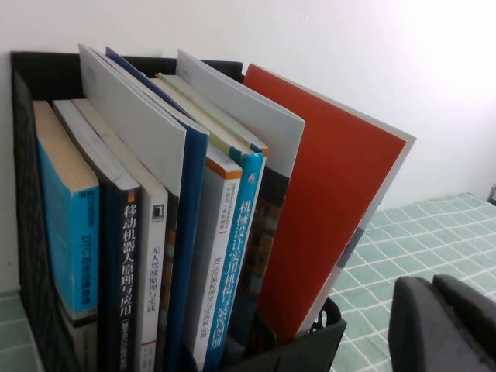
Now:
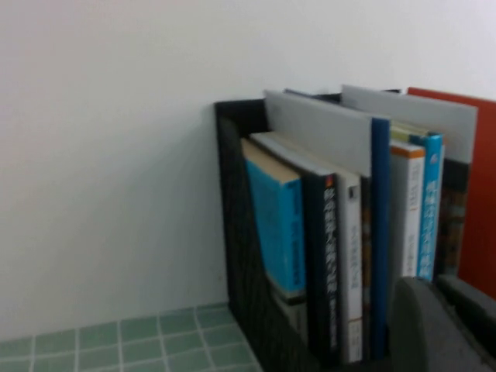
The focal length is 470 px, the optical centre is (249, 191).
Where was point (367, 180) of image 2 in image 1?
[176, 198]
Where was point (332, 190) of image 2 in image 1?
[133, 206]
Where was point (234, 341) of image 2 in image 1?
[19, 340]
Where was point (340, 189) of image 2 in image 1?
[144, 206]
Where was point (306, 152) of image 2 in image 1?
[115, 143]
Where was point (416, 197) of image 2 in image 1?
[227, 219]
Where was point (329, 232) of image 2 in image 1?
[127, 253]
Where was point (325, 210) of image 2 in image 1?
[125, 228]
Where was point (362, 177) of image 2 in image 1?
[170, 196]
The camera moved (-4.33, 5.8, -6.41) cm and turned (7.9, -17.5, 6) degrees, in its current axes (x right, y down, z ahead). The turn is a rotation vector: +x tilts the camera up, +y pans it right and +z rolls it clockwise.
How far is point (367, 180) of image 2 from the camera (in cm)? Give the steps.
Same point in image 1: (176, 198)
Lens distortion: small
Corrected for the turn = (176, 198) rotated by (-7.9, 17.5, -6) degrees = (325, 264)
Disparity in y = 264 - 180 = 84 px
Pixels from centre = 264 - 191 = 73 px
Depth = (focal length * move down - pixels from centre * move ahead) / disparity = (470 * 5.8 - 73 * (-6.41)) / 84 = (2726 - (-467.93)) / 84 = 3193.93 / 84 = 38.0 cm
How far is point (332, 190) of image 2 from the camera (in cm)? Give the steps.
Same point in image 1: (133, 206)
Lens distortion: small
Corrected for the turn = (133, 206) rotated by (-7.9, 17.5, -6) degrees = (284, 275)
Disparity in y = 275 - 190 = 85 px
Pixels from centre = 275 - 191 = 84 px
Depth = (focal length * move down - pixels from centre * move ahead) / disparity = (470 * 5.8 - 84 * (-6.41)) / 85 = (2726 - (-538.44)) / 85 = 3264.44 / 85 = 38.4 cm
